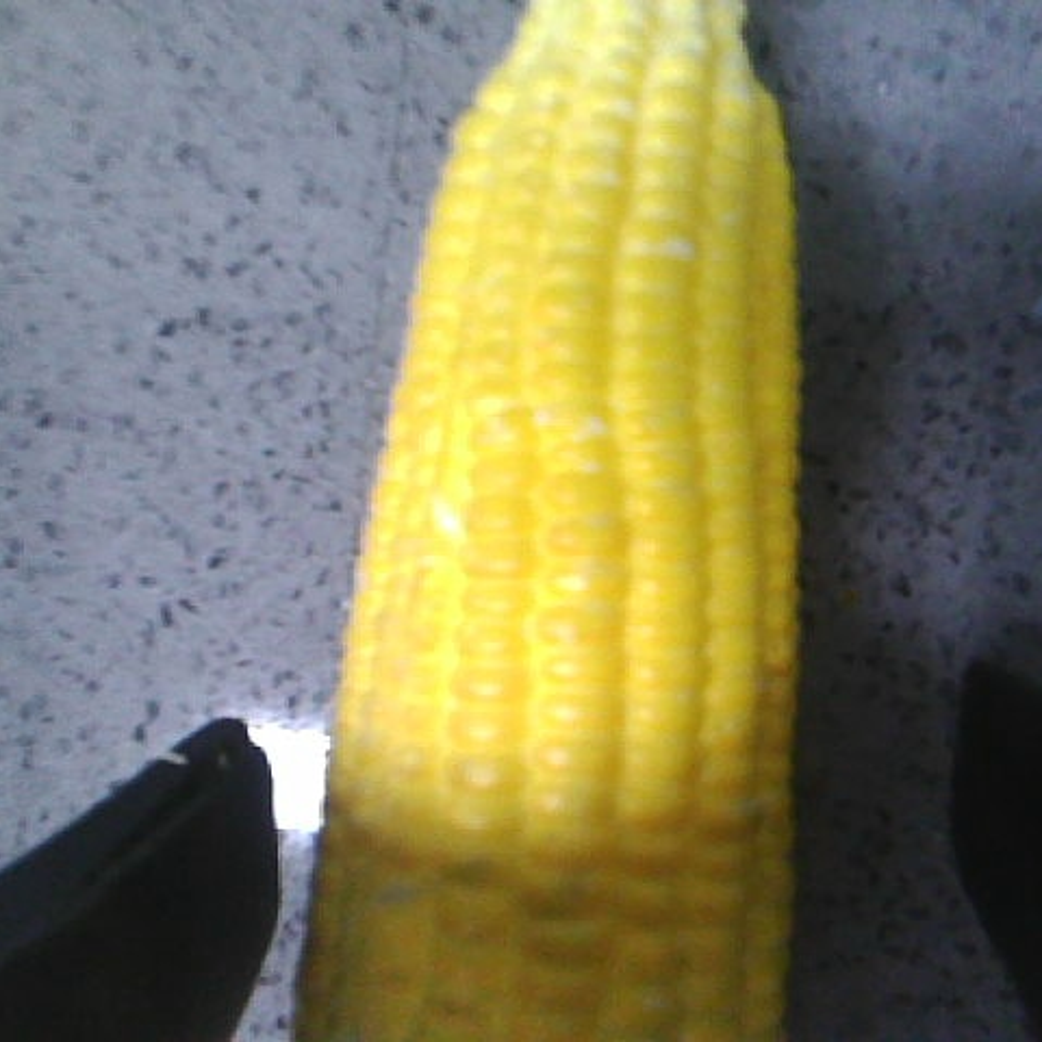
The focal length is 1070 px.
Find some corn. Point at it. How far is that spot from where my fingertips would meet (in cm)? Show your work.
Where the fingertips would meet: pixel (628, 789), depth ≈ 11.7 cm
Corn: pixel (556, 852), depth ≈ 9.5 cm
Forward = object depth - fingertip depth = 9.5 - 11.7 = -2.2 cm
Right of the fingertips ≈ -0.7 cm
Down from the fingertips ≈ 0.0 cm
Straight-line distance = sqrt(forward^2 + right^2 + down^2) = sqrt((-2.2)^2 + (-0.7)^2 + 0.0^2) = 2.3 cm
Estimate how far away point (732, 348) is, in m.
0.108
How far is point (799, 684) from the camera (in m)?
0.138
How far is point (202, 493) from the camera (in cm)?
15.3
